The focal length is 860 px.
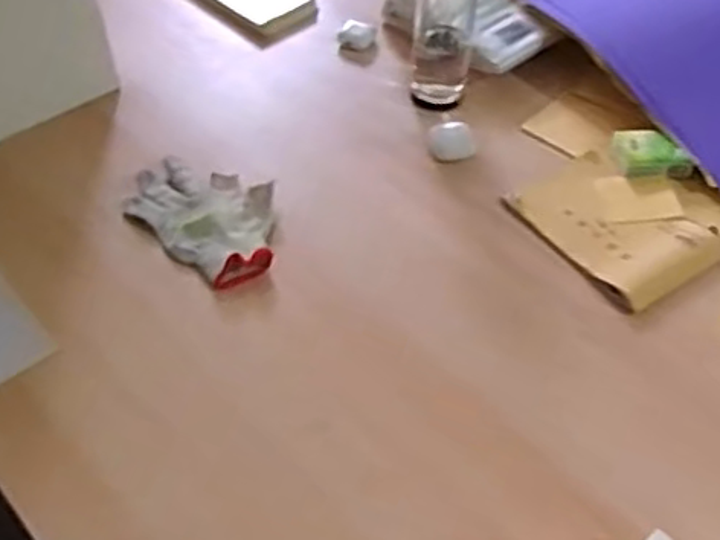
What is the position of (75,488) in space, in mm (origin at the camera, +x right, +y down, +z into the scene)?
(-229, 176, 689)

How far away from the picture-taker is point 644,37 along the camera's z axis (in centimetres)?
106.6

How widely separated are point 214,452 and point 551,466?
0.28 m

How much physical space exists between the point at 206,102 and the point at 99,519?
530 millimetres

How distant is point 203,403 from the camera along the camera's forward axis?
0.74 m

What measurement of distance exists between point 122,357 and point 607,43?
0.69 meters

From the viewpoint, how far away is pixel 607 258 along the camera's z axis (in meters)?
0.86

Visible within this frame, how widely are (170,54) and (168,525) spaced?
63.2cm

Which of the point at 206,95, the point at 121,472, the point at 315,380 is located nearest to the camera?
the point at 121,472

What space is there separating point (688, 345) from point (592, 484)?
0.17 metres

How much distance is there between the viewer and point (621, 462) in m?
0.71

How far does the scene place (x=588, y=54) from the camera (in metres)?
1.06

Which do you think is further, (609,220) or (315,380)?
(609,220)

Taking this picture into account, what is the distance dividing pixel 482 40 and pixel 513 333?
41.4 centimetres

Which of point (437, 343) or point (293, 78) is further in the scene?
point (293, 78)

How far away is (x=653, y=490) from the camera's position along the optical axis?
0.69 metres

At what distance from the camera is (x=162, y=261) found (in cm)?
84.9

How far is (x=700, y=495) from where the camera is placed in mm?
686

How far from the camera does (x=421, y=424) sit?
748 millimetres

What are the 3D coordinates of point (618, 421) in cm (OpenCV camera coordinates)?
(21.8, 12.8, 73.2)

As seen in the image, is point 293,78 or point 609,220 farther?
point 293,78

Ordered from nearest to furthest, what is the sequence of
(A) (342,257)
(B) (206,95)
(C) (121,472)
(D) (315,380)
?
(C) (121,472) → (D) (315,380) → (A) (342,257) → (B) (206,95)

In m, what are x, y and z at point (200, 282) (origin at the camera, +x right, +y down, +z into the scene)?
(-0.155, 0.013, 0.835)
